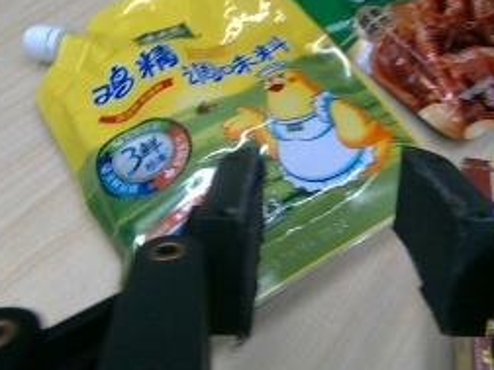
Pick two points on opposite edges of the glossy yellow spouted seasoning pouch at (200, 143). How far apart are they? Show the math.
True size ≈ 14.3 cm
Edges: (90, 209), (345, 58)
Apparent size = √((345 - 90)² + (209 - 58)²) = 296 px
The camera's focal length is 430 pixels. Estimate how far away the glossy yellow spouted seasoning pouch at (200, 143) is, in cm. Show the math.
Distance = focal length × true size / apparent size = 430 × 14.3 / 296 = 20.8 cm
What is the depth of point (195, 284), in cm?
6.2
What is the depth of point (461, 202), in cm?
7.6
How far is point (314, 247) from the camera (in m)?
0.16
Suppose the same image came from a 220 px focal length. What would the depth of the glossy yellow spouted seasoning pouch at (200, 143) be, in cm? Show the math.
Distance = focal length × true size / apparent size = 220 × 14.3 / 296 = 10.6 cm
